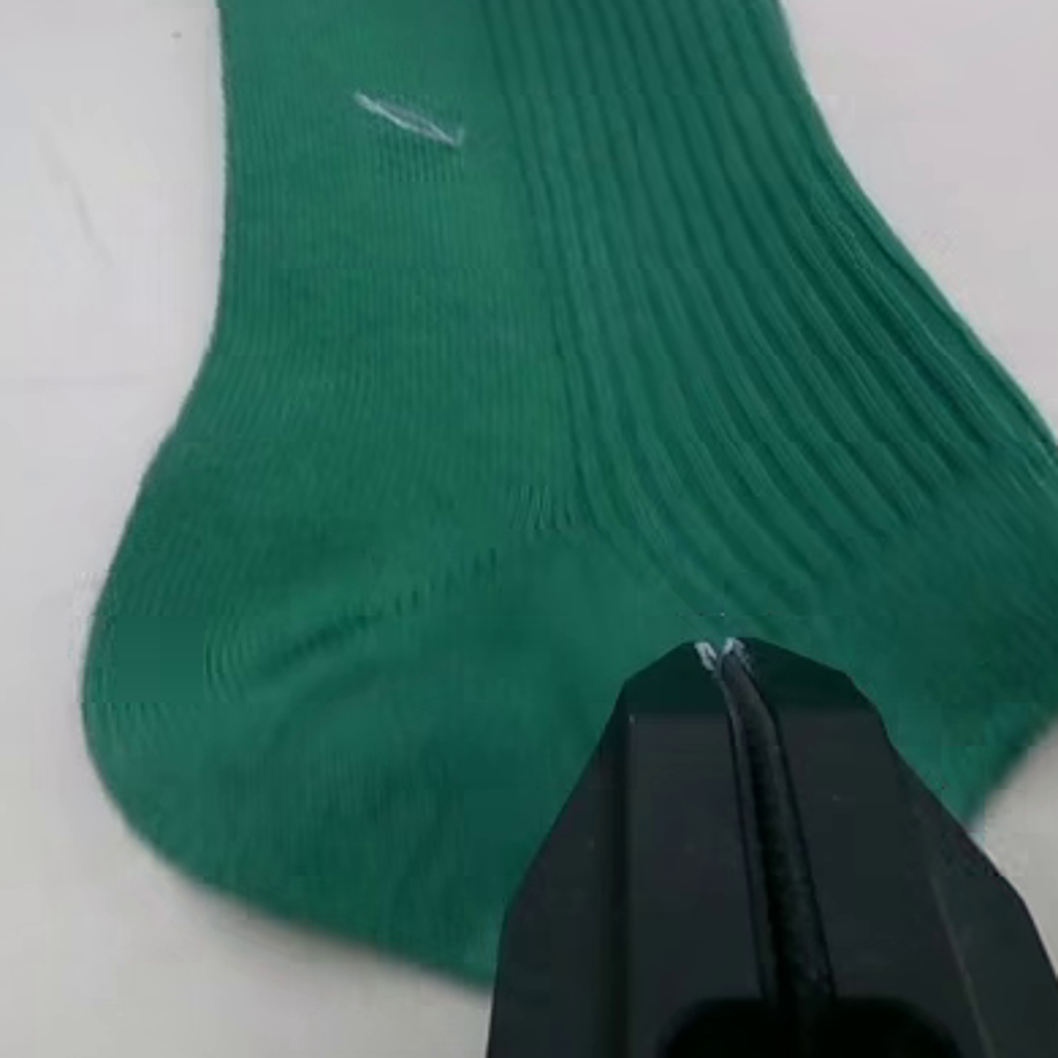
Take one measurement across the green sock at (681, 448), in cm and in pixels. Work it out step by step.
True size ≈ 9.2 cm
Endpoints: (161, 448), (1056, 448)
Apparent size = 1056 - 161 = 895 px
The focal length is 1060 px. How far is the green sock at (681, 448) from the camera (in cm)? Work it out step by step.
Distance from the camera = focal length × true size / apparent size = 1060 × 9.2 / 895 = 10.9 cm
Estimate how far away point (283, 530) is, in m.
0.104
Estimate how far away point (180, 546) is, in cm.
10.3
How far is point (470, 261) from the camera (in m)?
0.125
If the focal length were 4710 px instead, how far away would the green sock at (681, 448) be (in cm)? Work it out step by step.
Distance from the camera = focal length × true size / apparent size = 4710 × 9.2 / 895 = 48.4 cm
